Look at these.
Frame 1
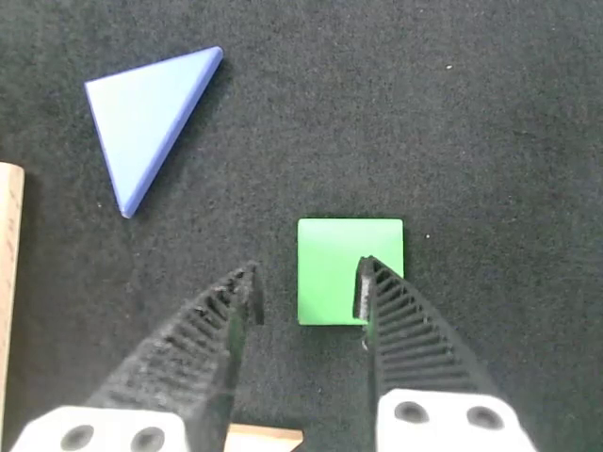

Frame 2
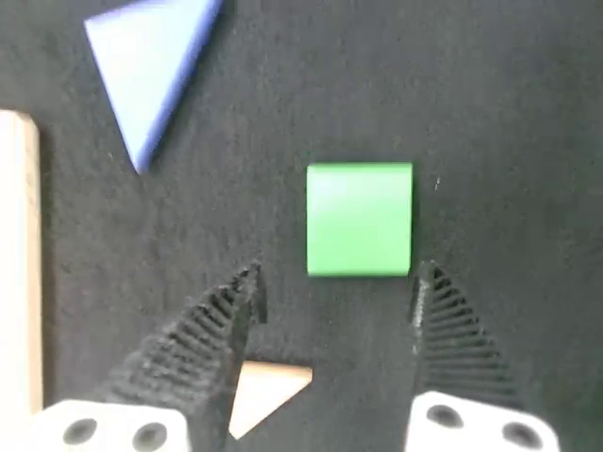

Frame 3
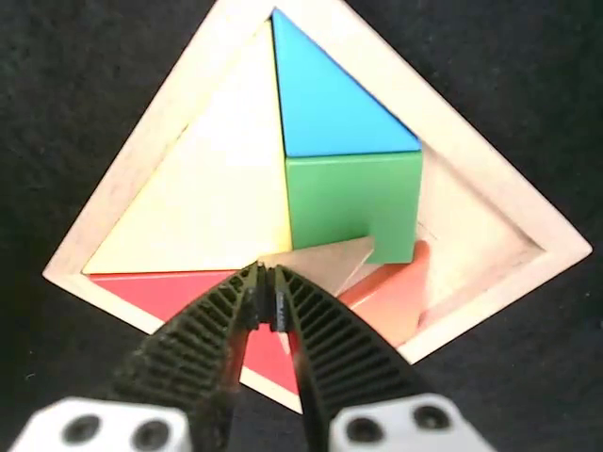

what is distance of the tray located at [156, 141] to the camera 11.8 cm
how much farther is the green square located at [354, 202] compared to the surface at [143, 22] 2.1 cm
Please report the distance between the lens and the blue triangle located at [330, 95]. 10.8 cm
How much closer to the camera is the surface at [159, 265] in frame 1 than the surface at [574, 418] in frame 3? 3.5 cm
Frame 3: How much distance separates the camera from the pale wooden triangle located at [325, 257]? 12.7 cm
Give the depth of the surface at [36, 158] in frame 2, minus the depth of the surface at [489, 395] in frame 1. 7.3 cm
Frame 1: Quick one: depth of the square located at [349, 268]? 14.4 cm
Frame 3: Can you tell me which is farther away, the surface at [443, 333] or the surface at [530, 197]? the surface at [443, 333]
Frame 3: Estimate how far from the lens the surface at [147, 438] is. 7.5 cm
